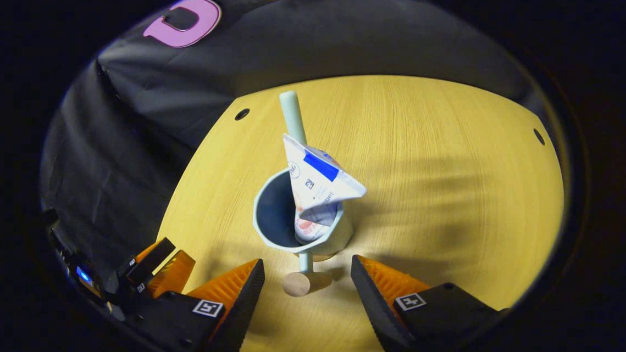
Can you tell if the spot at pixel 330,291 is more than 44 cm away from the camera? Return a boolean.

False

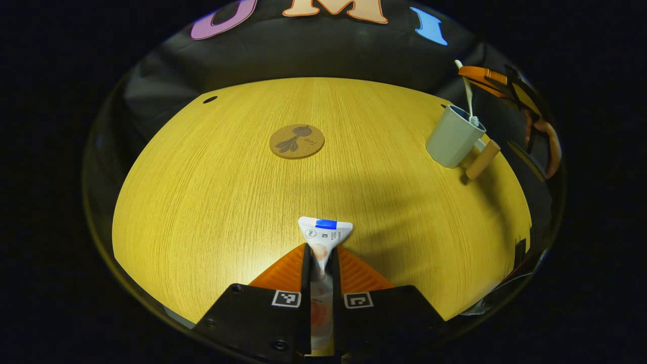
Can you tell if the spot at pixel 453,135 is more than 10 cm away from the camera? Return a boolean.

True

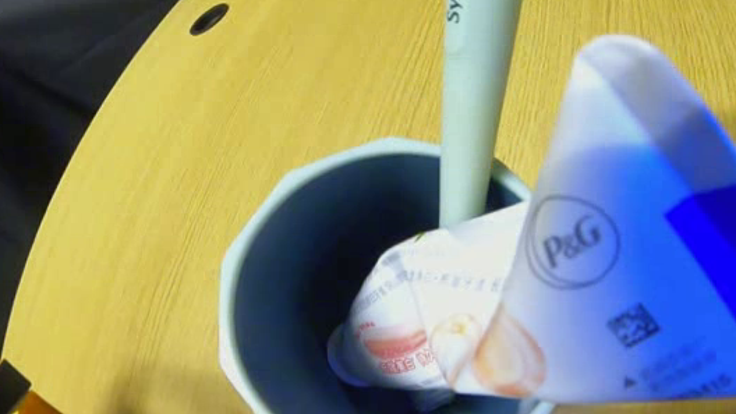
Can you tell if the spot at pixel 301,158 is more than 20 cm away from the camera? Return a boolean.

True

